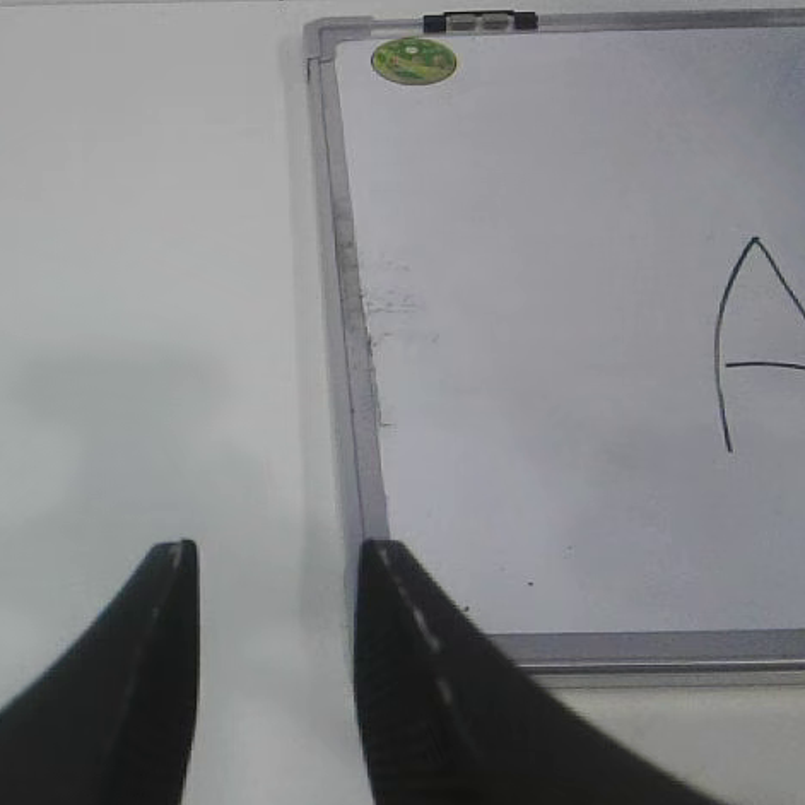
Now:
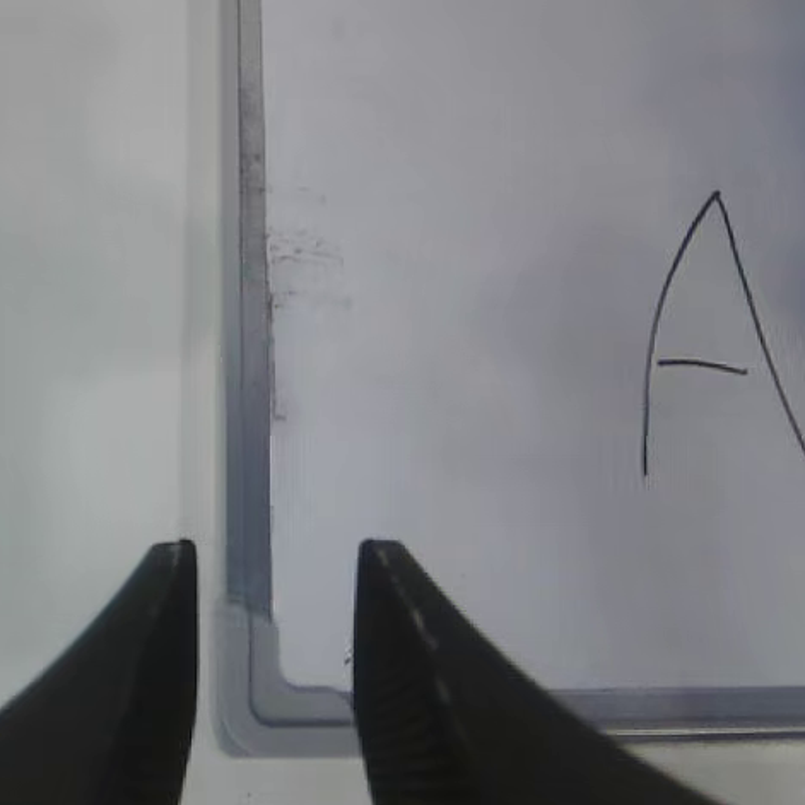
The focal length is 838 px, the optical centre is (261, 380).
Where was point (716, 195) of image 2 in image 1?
[756, 240]
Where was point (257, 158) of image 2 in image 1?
[349, 245]
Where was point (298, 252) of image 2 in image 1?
[389, 305]
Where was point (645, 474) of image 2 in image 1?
[729, 452]
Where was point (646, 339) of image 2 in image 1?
[711, 348]
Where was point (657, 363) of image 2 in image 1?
[724, 365]
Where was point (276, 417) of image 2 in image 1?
[382, 425]
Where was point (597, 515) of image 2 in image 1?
[687, 488]
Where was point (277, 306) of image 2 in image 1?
[375, 344]
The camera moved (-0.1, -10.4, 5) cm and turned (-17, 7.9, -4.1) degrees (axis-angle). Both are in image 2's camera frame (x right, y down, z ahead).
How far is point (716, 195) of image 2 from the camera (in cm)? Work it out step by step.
Match in image 1: (756, 240)
Lens distortion: small
Without the rotation = (756, 240) rotated by (17, -7.9, 4.1) degrees = (664, 18)
Disparity in y = 18 − 195 = -177 px
Pixels from centre = 18 − 380 = -362 px
Depth = (focal length × move down − pixels from centre × move ahead) / disparity = (838 × (-10.4) − (-362) × 5) / (-177) = (-8715.2 − (-1810)) / (-177) = -6905.2 / (-177) = 39.0 cm
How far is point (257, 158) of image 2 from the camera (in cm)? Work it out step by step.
Match in image 1: (349, 245)
Lens distortion: small
Without the rotation = (349, 245) rotated by (17, -7.9, 4.1) degrees = (255, -27)
Disparity in y = -27 − 158 = -185 px
Pixels from centre = -27 − 380 = -407 px
Depth = (focal length × move down − pixels from centre × move ahead) / disparity = (838 × (-10.4) − (-407) × 5) / (-185) = (-8715.2 − (-2035)) / (-185) = -6680.2 / (-185) = 36.1 cm
